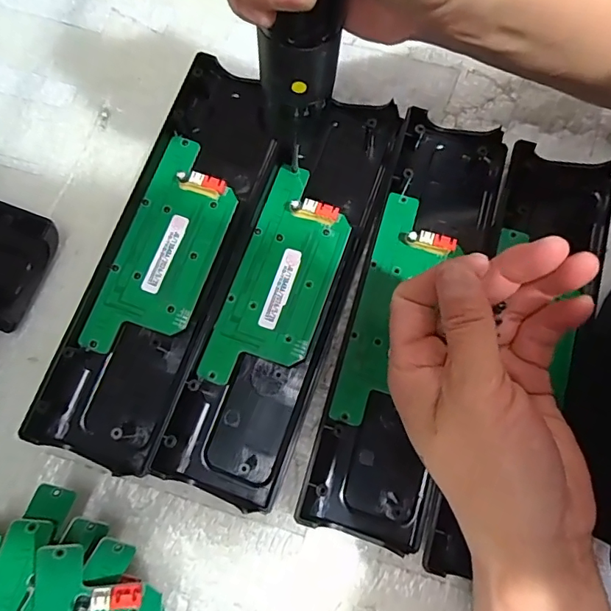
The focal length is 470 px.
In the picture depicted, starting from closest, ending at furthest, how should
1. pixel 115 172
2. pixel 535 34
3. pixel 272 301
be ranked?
pixel 535 34, pixel 272 301, pixel 115 172

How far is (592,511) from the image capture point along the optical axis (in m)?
0.180

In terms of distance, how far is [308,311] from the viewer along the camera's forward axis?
0.269 m

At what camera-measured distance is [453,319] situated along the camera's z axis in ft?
0.612

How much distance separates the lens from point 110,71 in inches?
12.44

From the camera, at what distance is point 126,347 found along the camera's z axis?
27.3 centimetres

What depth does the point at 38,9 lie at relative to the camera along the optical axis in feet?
1.065

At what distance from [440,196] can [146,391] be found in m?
0.213

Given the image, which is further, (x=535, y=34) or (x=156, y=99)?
(x=156, y=99)

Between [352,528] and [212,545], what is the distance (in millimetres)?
75

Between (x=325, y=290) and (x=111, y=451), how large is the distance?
0.484 feet

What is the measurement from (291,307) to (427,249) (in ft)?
0.287

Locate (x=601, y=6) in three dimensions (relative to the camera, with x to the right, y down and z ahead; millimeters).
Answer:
(124, -125, 198)

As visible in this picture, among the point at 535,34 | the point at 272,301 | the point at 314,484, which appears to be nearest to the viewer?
the point at 535,34

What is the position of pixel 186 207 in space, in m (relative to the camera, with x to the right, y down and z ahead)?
(-0.072, -0.059, 0.284)

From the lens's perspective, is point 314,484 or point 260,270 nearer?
point 314,484

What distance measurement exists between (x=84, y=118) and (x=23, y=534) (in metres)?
0.247

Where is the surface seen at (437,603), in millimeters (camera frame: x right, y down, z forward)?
(69, 156, 248)

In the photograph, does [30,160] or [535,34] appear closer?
[535,34]

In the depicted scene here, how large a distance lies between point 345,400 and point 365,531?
6.9 centimetres

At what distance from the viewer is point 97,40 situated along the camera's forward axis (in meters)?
0.320

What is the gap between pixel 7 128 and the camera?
12.08 inches

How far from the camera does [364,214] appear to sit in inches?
11.62
